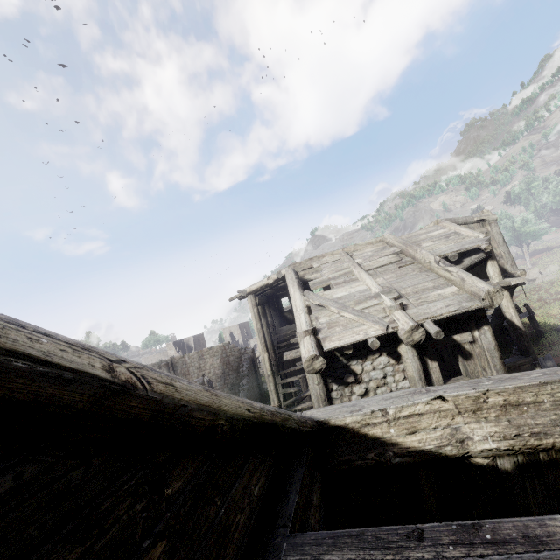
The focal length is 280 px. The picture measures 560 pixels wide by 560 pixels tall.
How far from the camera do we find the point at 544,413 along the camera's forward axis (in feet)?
10.7

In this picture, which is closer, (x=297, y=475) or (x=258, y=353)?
(x=297, y=475)

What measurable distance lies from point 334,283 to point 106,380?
9.70m

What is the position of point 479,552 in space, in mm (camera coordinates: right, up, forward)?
(1108, -1517, 1559)

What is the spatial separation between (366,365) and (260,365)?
45.5m

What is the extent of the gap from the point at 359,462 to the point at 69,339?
12.5 feet

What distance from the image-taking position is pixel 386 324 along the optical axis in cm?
727

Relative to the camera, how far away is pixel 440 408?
11.4ft

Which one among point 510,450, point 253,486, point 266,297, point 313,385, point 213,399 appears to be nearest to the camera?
point 213,399

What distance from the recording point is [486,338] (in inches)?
295

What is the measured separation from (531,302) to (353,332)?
95.1ft

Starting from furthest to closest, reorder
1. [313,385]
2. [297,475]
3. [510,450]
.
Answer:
1. [313,385]
2. [510,450]
3. [297,475]

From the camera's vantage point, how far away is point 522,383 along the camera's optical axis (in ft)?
10.9

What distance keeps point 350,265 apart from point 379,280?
179cm

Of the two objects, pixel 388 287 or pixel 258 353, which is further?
pixel 258 353

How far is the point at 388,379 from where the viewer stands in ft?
24.6

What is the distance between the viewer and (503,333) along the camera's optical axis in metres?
19.6

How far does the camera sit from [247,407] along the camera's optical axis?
84.6 inches

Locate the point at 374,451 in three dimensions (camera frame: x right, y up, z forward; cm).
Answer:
(122, -222, 362)

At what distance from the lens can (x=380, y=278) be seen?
9.66m

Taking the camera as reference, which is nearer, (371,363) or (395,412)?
(395,412)

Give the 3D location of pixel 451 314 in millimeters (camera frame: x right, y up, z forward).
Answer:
(4284, -866, 7012)

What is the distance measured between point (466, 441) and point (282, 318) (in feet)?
53.5
